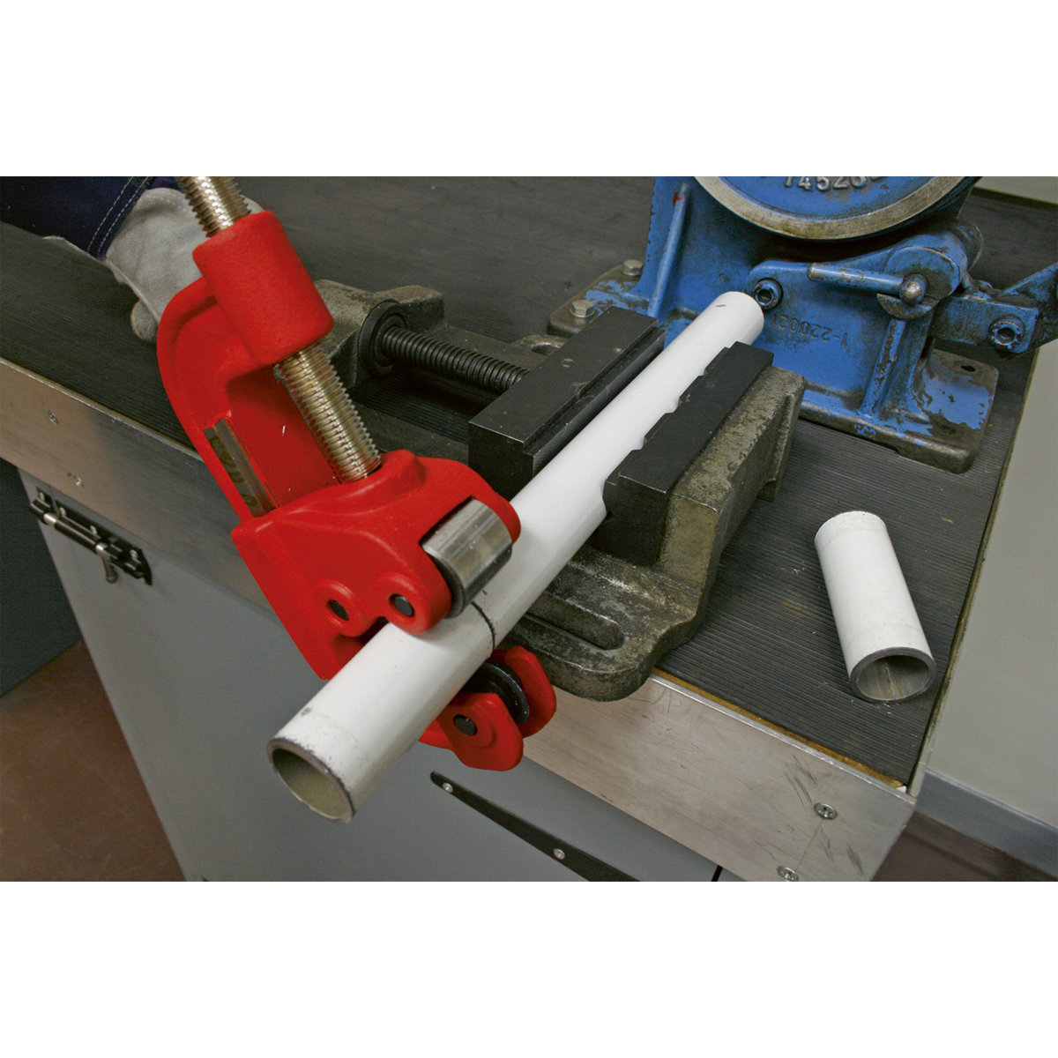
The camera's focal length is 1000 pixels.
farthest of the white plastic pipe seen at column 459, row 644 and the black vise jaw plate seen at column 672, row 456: the black vise jaw plate
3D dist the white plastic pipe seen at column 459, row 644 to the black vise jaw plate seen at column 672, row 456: 15 centimeters
